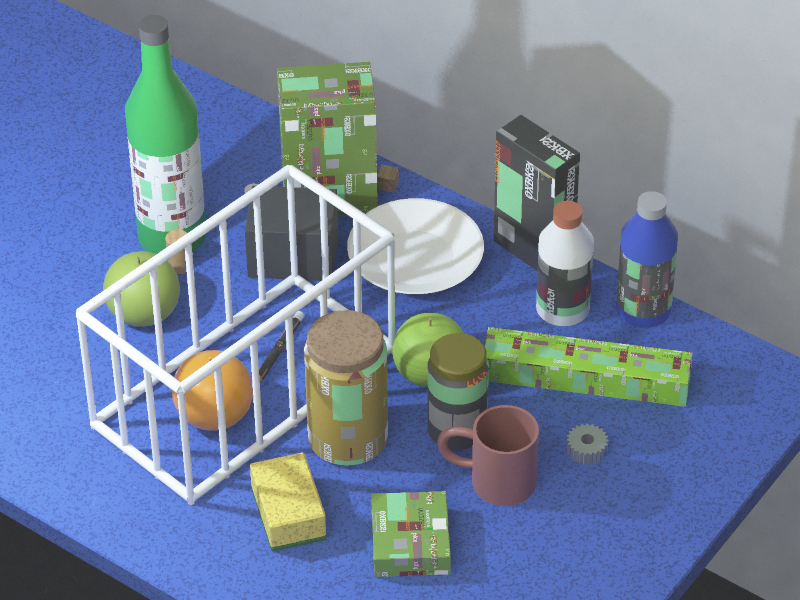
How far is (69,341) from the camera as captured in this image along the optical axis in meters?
2.97

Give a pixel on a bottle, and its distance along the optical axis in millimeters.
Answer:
[647, 264], 2909 millimeters

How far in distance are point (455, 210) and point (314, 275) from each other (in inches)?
6.99

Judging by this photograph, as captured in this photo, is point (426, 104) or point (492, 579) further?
point (426, 104)

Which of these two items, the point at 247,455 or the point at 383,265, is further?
the point at 383,265

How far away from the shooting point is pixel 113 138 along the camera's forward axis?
319.2 cm

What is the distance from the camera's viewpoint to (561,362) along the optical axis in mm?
2892

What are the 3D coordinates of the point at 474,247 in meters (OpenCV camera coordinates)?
(0.081, -0.057, 3.038)

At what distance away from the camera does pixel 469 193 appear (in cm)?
362.7

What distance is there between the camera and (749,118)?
10.600 ft

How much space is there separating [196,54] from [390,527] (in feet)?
4.01

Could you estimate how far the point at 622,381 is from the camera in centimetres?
288.6

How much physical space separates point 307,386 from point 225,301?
0.20 m

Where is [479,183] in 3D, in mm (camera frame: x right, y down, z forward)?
(103, -151, 3602)

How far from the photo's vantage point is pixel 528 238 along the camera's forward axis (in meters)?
3.02

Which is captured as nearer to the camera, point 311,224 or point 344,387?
point 344,387

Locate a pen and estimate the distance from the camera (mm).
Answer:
(278, 347), 2946 mm

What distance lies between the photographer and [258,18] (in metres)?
3.67

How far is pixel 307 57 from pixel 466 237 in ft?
2.24
